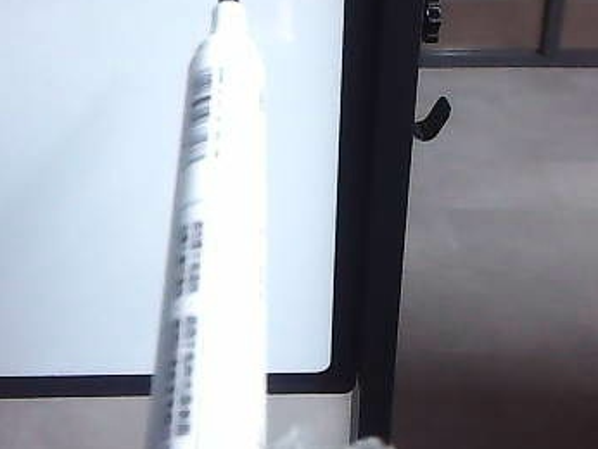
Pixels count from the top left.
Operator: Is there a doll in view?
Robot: No
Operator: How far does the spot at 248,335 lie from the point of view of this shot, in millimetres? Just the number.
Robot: 104
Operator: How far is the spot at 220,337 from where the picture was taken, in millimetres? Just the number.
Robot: 101
